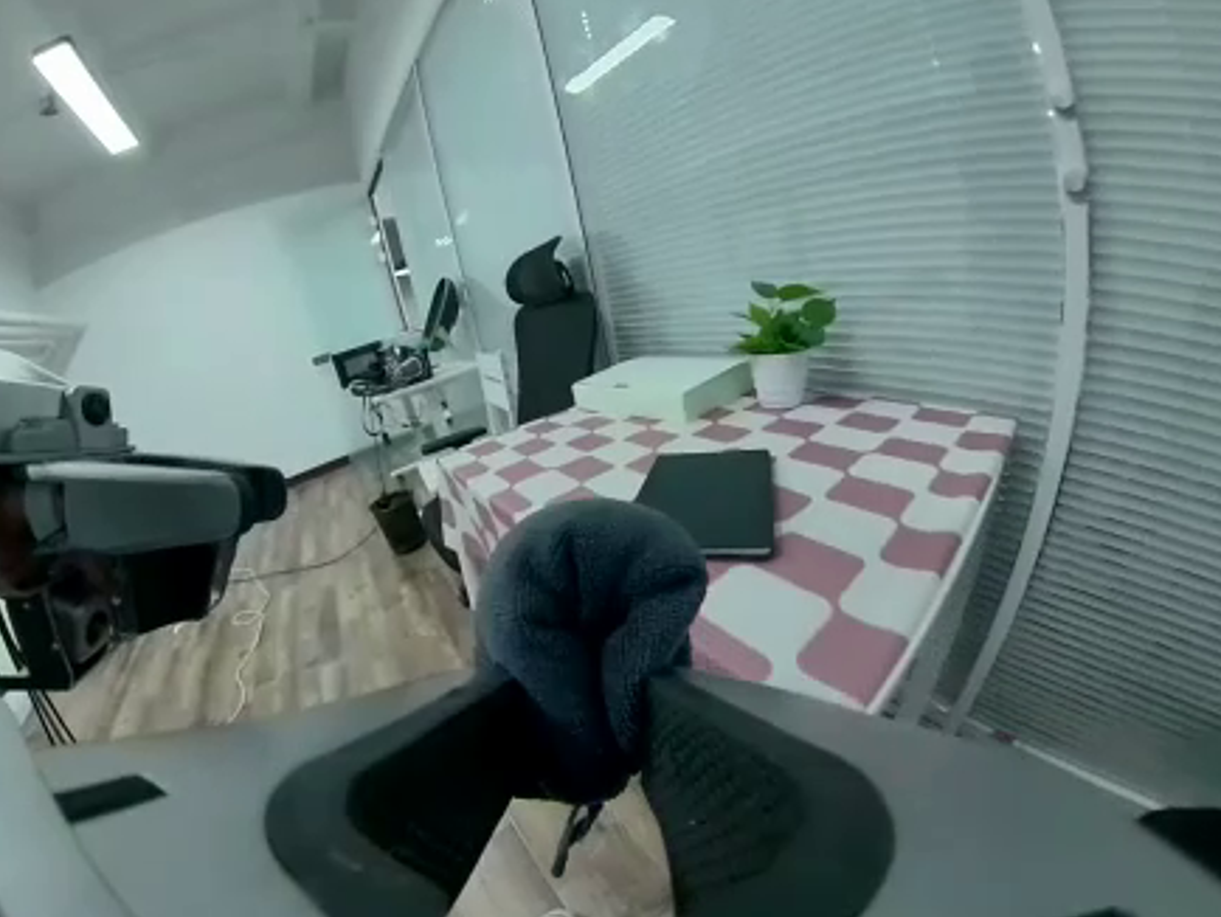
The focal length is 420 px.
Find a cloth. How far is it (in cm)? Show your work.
Pixel: (592, 589)
Endpoints: (477, 618), (661, 669)
Size in pixels = √((661 - 477)² + (669 - 618)²) = 191 px
True size ≈ 4.9 cm
Distance = focal length × true size / size in pixels = 420 × 4.9 / 191 = 10.8 cm
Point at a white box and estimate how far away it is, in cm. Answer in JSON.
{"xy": [662, 389], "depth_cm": 73.6}
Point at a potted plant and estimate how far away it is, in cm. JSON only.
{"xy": [791, 319], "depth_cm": 64.6}
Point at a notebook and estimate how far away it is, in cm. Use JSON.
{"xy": [718, 493], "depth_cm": 44.8}
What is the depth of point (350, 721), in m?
0.07
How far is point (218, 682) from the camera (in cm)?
131.6
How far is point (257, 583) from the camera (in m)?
2.02
